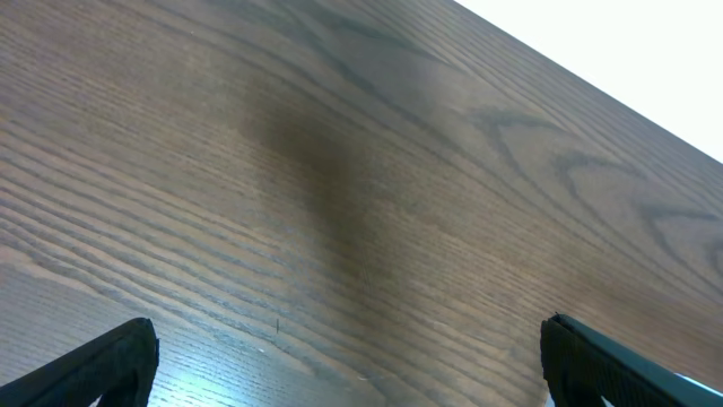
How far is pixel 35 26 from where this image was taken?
0.26 m

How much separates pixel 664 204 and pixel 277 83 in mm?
413

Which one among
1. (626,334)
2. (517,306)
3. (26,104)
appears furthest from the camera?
(626,334)

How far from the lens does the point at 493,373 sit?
0.31 meters

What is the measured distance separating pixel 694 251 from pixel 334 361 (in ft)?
1.30

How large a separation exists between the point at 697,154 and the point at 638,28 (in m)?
0.19

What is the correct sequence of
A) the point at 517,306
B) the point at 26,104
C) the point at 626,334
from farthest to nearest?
1. the point at 626,334
2. the point at 517,306
3. the point at 26,104

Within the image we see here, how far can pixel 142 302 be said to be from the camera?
0.25 meters

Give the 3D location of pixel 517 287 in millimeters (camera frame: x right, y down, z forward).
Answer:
(137, 74, 327)

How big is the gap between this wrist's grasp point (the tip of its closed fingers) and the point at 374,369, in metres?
0.21

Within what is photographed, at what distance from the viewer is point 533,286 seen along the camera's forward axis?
1.087 feet

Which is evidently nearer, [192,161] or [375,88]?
[192,161]

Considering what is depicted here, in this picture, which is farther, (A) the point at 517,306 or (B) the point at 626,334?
(B) the point at 626,334

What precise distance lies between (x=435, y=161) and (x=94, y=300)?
0.28 metres

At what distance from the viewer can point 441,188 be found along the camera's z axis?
320 mm

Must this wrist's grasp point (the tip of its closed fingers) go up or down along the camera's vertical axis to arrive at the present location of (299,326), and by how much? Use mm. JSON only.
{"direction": "down", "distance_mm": 57}

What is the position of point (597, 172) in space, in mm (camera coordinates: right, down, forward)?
(236, -32, 368)

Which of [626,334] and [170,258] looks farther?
[626,334]

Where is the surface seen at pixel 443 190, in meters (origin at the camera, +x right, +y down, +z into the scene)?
(0.069, -0.012, 0.320)

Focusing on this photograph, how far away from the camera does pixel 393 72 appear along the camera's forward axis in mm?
323

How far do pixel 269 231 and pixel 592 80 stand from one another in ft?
1.18

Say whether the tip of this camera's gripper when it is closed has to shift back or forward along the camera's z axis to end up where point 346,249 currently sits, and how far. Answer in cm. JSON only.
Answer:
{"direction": "forward", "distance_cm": 19.6}

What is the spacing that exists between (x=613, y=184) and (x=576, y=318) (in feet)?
0.47

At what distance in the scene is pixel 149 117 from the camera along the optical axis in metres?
0.27

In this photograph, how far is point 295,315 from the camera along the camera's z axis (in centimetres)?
27.4

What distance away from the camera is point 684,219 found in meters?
0.39

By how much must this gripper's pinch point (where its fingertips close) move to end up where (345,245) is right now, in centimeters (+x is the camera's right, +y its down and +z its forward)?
(-1.4, -0.1, 19.6)
